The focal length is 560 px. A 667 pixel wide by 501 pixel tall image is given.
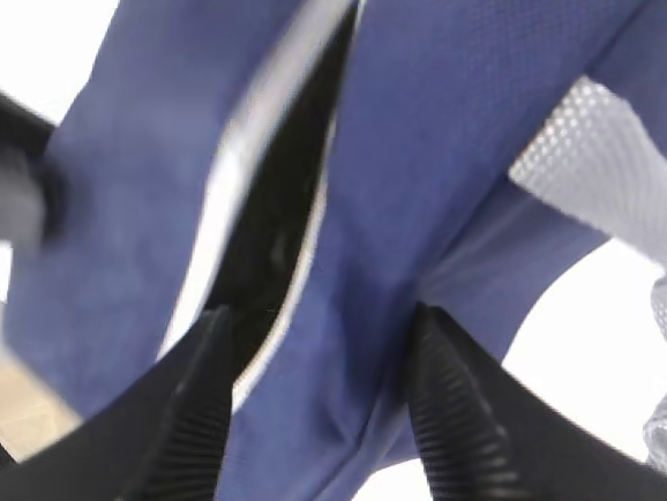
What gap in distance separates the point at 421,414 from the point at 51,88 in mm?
477

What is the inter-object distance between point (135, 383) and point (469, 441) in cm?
5.1

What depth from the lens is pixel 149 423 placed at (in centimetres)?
7.7

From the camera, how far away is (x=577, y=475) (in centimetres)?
6.6

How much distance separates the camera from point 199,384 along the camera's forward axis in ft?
0.306

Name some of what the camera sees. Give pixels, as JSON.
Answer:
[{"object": "panel", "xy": [448, 144]}, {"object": "slit", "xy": [279, 219]}]

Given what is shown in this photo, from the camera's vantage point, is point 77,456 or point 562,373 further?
point 562,373

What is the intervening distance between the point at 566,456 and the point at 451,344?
31 mm

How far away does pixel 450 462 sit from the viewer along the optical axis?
9.4 cm

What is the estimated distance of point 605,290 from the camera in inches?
12.04

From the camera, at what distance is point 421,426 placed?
112 millimetres

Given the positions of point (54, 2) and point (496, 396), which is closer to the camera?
point (496, 396)

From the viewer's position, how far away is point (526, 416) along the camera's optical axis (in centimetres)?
8.0

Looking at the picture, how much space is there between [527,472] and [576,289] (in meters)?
0.270

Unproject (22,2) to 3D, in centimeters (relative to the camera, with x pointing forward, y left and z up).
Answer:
(49.0, 27.4, 21.8)

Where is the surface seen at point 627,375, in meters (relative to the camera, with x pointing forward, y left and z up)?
(0.302, -0.152, -0.065)

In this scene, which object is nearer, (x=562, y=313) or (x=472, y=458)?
(x=472, y=458)

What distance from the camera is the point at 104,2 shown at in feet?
1.458
